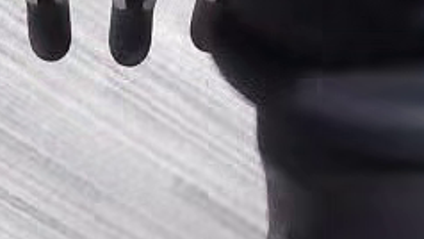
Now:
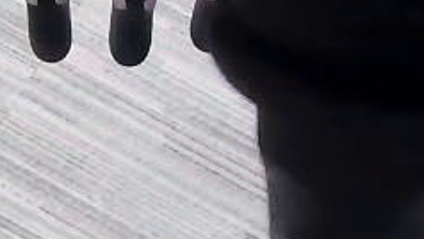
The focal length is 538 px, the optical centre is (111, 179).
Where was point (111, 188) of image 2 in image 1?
[51, 131]
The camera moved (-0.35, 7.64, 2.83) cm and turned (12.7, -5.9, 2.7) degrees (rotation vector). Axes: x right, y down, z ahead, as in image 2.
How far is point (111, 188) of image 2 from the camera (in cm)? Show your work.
Same point in image 1: (51, 131)
Lens distortion: small
With the camera's turn undone = (51, 131) rotated by (-12.7, 5.9, -2.7) degrees = (107, 252)
Shift in y = 252 - 188 = 64 px
Pixels from centre = 252 - 179 = 73 px
Depth = (focal length · move down - pixels from centre · move ahead) / shift = (538 · 7.64 - 73 · 2.83) / 64 = (4110.32 - 206.59) / 64 = 3903.73 / 64 = 61.0 cm
